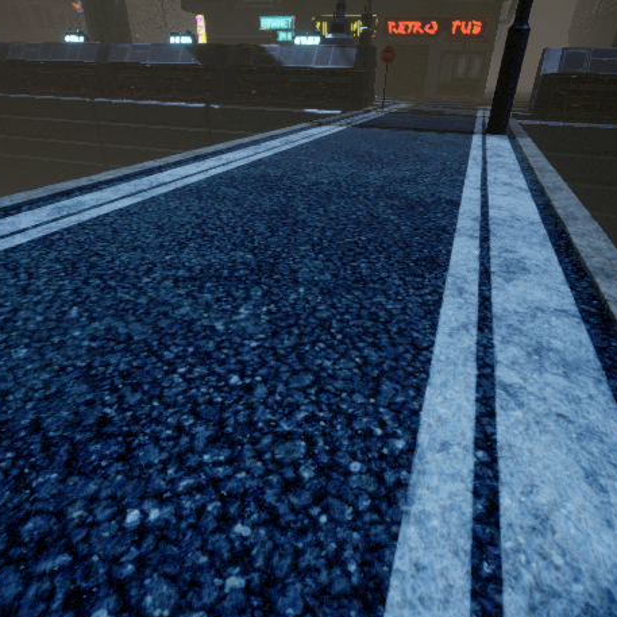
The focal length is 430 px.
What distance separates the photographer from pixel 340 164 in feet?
19.8

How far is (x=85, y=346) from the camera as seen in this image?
1862 millimetres

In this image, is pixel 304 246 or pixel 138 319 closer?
pixel 138 319

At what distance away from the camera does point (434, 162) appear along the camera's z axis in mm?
6312

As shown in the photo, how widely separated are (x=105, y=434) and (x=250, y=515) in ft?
1.94

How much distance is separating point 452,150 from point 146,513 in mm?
7605

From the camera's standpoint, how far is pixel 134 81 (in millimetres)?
20238

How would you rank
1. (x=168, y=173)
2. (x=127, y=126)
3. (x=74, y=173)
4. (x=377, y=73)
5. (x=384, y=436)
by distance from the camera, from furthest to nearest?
1. (x=377, y=73)
2. (x=74, y=173)
3. (x=127, y=126)
4. (x=168, y=173)
5. (x=384, y=436)

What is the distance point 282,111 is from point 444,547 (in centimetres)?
1916

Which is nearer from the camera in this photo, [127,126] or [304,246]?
[304,246]

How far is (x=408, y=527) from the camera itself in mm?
1104

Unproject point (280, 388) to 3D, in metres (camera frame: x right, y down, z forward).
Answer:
(-0.11, 0.31, 1.63)

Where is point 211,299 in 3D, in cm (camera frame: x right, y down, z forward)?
(-51, -4, 230)

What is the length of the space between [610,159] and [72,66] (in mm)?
22876

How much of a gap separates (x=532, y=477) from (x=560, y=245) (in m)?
2.57

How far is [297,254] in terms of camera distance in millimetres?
2918

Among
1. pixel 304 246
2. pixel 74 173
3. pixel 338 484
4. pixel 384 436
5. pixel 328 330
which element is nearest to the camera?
pixel 338 484

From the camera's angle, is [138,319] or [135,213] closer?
[138,319]

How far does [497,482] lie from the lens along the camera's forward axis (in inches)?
48.9

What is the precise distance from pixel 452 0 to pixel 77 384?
2876 cm

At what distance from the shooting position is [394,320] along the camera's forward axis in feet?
6.98

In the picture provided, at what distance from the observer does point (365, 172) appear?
5.56 meters

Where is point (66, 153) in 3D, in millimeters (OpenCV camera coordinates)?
(-12123, -7673, 22549)
